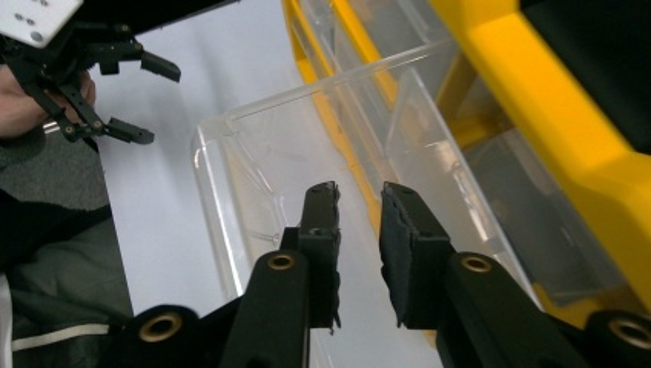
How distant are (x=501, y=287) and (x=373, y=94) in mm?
85

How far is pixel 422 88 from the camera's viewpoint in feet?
0.367

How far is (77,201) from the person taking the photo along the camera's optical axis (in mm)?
1121

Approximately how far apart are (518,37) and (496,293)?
7.9cm

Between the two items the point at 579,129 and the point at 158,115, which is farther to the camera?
the point at 158,115

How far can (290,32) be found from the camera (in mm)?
405

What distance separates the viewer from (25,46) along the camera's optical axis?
273 mm

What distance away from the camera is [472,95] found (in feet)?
0.511

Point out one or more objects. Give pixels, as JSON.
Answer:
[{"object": "clear drawer", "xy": [254, 167]}]

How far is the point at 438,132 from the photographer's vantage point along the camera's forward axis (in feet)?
0.366

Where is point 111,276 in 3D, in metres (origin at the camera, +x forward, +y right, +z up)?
(0.480, -0.309, -0.133)

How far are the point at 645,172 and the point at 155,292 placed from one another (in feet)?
1.381

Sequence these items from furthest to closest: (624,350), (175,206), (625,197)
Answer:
1. (175,206)
2. (625,197)
3. (624,350)

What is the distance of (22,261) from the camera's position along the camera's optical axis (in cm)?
47.8

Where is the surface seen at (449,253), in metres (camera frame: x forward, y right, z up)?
(0.075, 0.028, -0.015)

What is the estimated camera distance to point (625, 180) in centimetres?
7.8

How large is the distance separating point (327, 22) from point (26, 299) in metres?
0.517

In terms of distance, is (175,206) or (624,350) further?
(175,206)
